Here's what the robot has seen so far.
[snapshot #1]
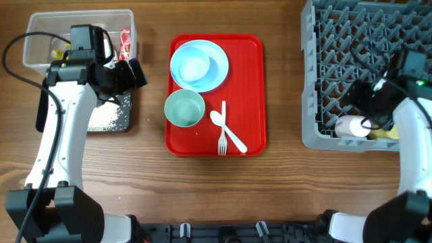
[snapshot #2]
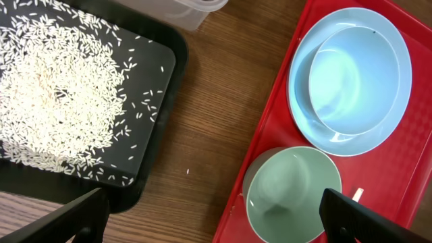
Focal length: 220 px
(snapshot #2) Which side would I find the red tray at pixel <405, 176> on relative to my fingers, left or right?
Right
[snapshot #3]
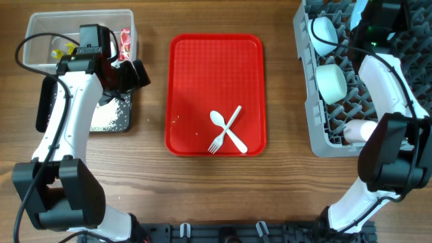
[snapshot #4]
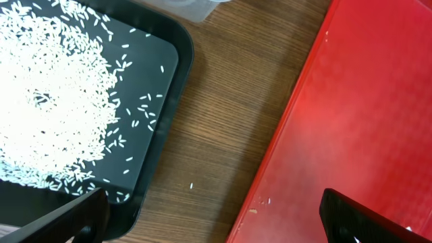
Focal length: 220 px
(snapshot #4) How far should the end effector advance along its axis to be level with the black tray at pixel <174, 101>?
11.9 centimeters
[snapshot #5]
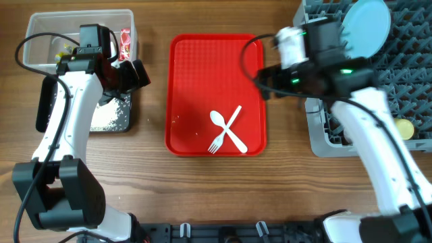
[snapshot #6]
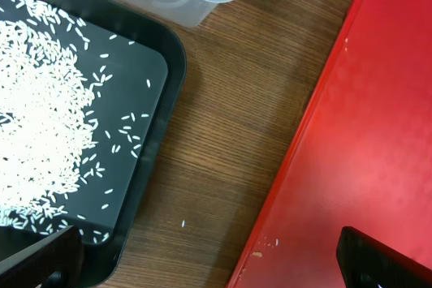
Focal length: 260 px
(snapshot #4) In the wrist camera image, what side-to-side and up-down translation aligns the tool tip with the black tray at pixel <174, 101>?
Left by 3.8 centimeters / up by 0.1 centimeters
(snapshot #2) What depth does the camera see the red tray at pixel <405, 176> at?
34.0 centimeters
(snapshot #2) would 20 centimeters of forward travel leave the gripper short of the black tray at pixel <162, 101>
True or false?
False
